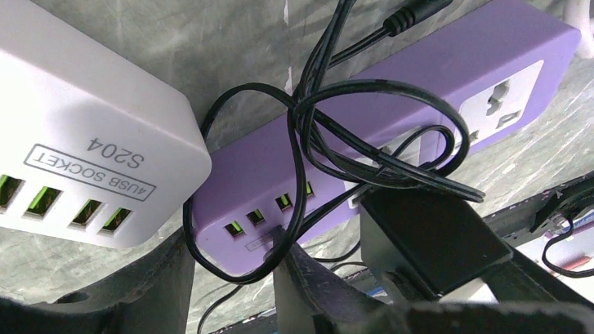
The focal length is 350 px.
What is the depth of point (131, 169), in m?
0.097
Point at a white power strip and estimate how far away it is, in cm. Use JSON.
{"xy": [55, 150], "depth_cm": 8.5}
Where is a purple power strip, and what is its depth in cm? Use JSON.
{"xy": [507, 36], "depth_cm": 12.7}
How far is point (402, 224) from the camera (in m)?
0.127
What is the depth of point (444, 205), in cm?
12.6
